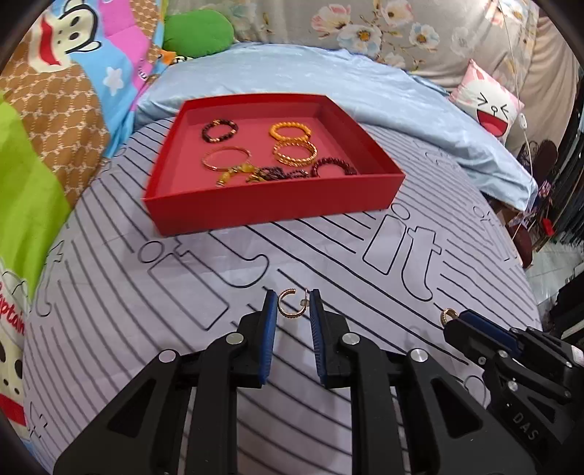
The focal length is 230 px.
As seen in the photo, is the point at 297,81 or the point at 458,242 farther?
the point at 297,81

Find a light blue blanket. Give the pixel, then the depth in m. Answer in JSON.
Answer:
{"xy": [292, 80], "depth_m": 0.418}

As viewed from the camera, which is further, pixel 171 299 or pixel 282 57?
pixel 282 57

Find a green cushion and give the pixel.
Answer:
[197, 33]

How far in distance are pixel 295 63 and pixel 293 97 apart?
40.7 cm

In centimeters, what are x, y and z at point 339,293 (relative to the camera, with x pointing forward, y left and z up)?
(17.4, -3.8, -4.5)

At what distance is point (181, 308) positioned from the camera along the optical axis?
0.151m

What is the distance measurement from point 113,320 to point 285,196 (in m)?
0.183

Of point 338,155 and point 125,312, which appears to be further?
point 338,155

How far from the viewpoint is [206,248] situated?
18.6 centimetres

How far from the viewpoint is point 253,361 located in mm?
72

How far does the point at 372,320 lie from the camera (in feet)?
0.534

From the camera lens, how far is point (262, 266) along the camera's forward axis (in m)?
0.181

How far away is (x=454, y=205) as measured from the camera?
26.6 cm

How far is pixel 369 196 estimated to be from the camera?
0.210 meters

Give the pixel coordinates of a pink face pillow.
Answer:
[489,105]

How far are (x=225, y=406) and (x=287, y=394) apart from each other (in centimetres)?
9.8

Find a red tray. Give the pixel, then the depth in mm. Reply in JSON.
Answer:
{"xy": [270, 204], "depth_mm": 187}

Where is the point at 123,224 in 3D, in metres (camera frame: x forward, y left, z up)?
(0.188, 0.179, 0.014)

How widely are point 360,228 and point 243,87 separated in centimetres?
34.8

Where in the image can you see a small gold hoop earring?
(288, 303)

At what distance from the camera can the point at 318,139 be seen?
0.316 m
